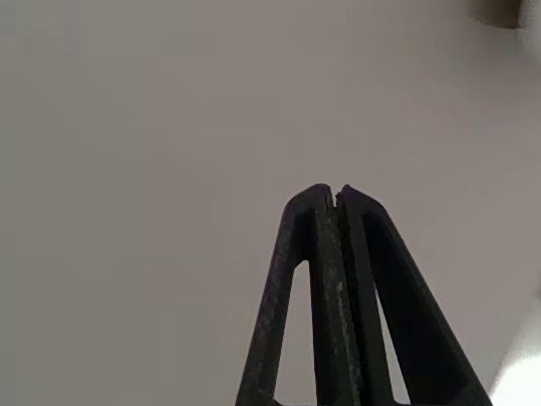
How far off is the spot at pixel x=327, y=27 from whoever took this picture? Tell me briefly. Depth: 0.294 m.
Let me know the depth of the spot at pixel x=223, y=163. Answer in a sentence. The depth is 0.326 m.
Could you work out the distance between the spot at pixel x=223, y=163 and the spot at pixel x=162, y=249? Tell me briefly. About 0.062 m.
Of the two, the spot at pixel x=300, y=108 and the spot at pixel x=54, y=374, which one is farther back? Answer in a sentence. I think the spot at pixel x=54, y=374.
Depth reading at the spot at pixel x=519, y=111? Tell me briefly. Maybe 0.340 m.
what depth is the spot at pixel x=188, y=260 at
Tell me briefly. Around 0.358 m.
